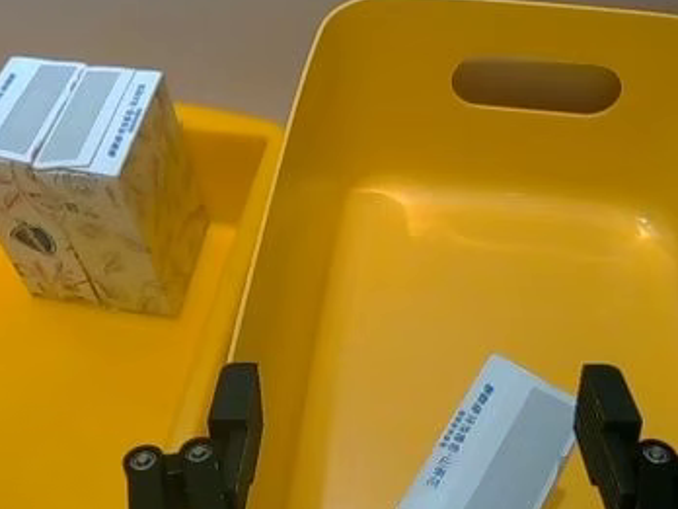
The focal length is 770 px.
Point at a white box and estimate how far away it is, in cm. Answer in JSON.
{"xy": [112, 166], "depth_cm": 28.6}
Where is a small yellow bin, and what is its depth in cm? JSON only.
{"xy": [558, 188], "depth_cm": 41.1}
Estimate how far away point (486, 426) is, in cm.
22.8
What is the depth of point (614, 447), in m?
0.152
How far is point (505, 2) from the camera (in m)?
0.339
